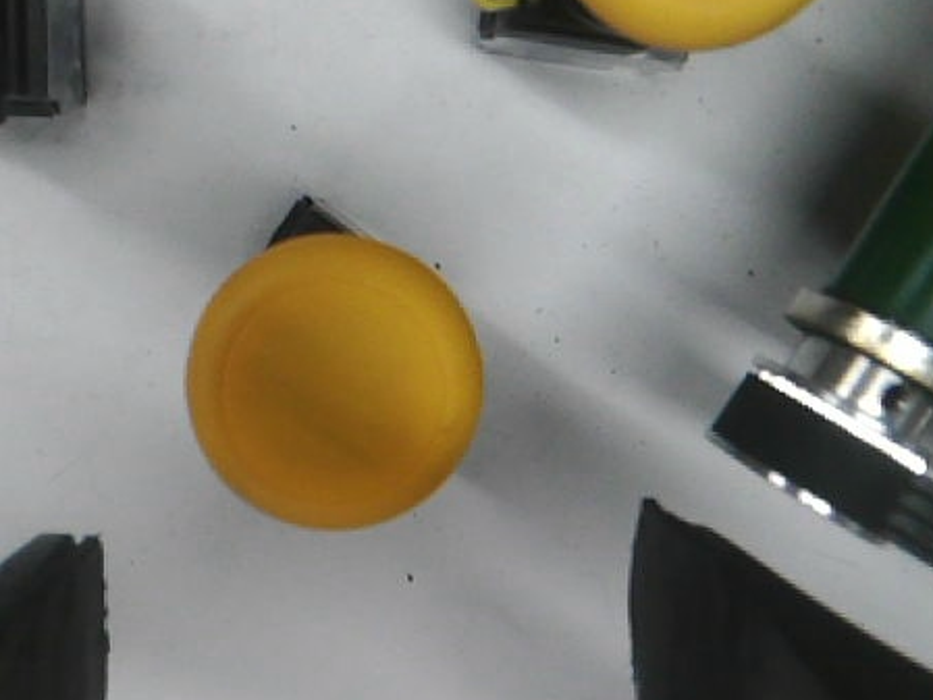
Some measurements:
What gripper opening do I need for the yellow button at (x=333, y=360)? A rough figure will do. To fit around the yellow button at (x=333, y=360), the fingers should spread 4 centimeters.
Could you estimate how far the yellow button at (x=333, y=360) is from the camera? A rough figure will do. Seen from the camera, the yellow button at (x=333, y=360) lies at a depth of 13 centimeters.
